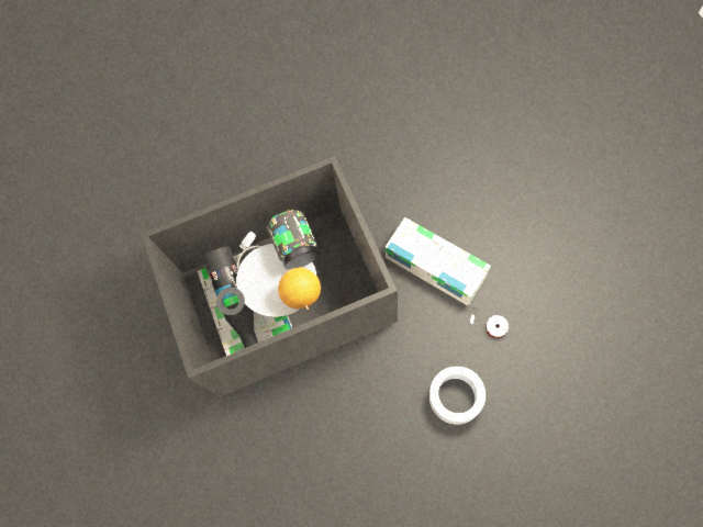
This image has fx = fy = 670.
Along the camera's viewing axis, point column 453, row 17 is 1.7 meters out.
Along the camera's viewing axis, the bottle located at column 224, row 279 is 1.3 meters out.
Along the camera's viewing axis, the box located at column 436, row 261 is 1.4 meters out.
Along the camera's viewing axis, point column 47, row 168 is 1.6 meters out.
